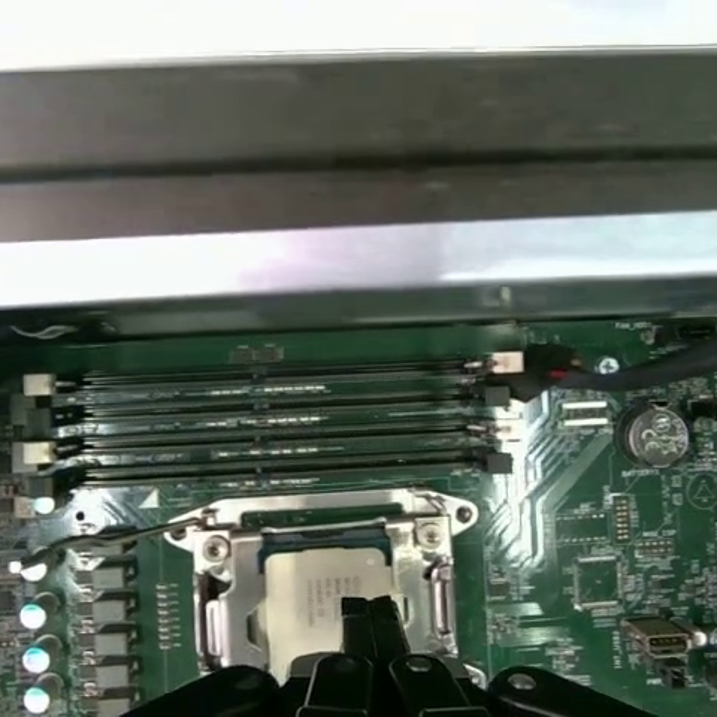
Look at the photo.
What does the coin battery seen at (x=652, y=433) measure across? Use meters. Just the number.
0.023
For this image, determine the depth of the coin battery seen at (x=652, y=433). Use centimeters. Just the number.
19.5
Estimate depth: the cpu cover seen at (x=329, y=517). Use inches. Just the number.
7.6
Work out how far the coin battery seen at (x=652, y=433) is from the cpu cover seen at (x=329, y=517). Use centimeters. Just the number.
11.0
